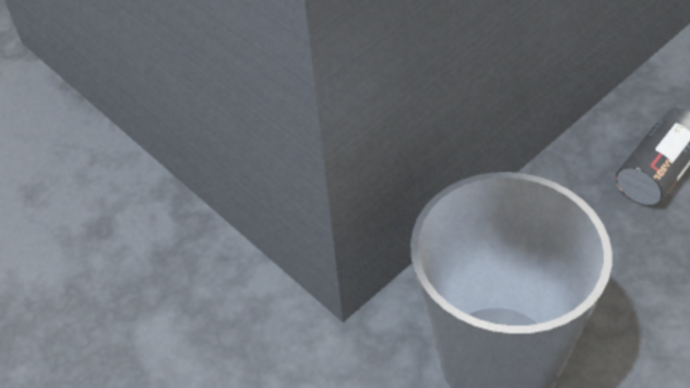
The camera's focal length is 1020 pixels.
**How far away from the viewer does the battery located at [662, 157] sit, in centimeters? Answer in a sentence.**
I'd estimate 52.4 cm.

**How far away from the viewer does the spot at [291, 182] sit, in centimeters? Answer in a sentence.**
I'd estimate 44.8 cm.

**How far away from the viewer does the cup located at [508, 278] sit, in centimeters? Answer in a sentence.**
I'd estimate 48.4 cm.

**How far away from the viewer does the spot at [99, 162] sit, in centimeters? Answer in a sentence.**
I'd estimate 57.9 cm.

**How far away from the viewer does the spot at [62, 374] sit, in centimeters? Answer in a sentence.**
I'd estimate 49.4 cm.

**How far away from the viewer does the spot at [44, 23] sit, in centimeters? Answer in a sentence.**
I'd estimate 58.5 cm.

**How far into the scene is the spot at [438, 179], counting from the camera, in centimeters? Tell me briefly.**
About 49.2 cm.

**From where this photo was taken, how far away is the spot at [377, 92], in centimeters? Answer in a sentence.**
It's 41.0 cm away.

